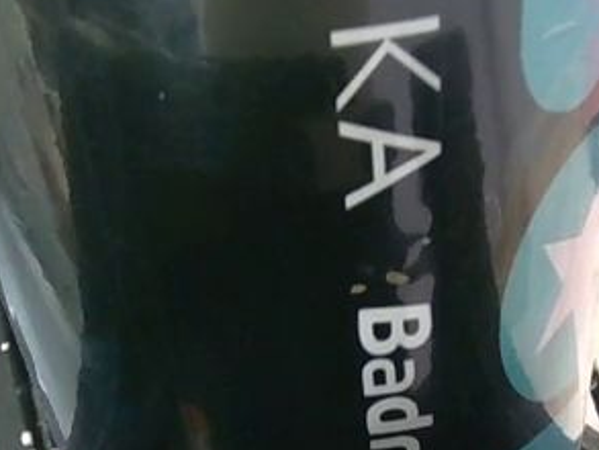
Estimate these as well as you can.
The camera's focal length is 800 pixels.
**What's the depth of the dark cylindrical tube located at <330, 226> in this frame?**
6.8 centimeters.

**depth from camera for the point at <403, 217>**
6.9 centimeters.

**I'd like the distance from the camera to the point at <461, 219>.**
7.0 centimeters.

**Where along the depth axis is the point at <544, 244>, counting from the camera?**
7.6 centimeters.

**What's the camera depth reading for the point at <530, 41>?**
6.6 centimeters.

**Depth reading at the point at <219, 219>?**
6.8 centimeters.

**Would the point at <379, 258> be more than 9 centimeters from the camera in this shot?**
No.

**What's the z-distance of the point at <557, 86> from the camera?**
6.9 centimeters.

